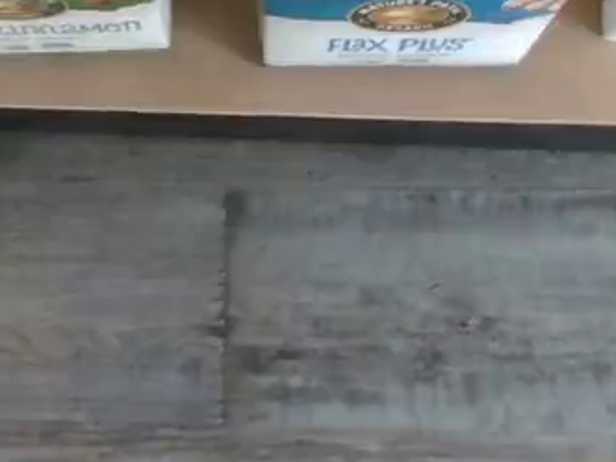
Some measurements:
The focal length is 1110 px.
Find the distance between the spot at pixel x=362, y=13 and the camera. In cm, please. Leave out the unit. 47.1
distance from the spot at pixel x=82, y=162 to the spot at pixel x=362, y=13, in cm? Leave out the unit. 22.4
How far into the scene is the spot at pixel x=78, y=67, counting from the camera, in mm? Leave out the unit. 551
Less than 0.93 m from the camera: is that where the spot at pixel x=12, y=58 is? Yes
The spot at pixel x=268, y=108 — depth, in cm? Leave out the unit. 55.5
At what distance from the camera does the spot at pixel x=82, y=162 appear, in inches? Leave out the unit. 24.7
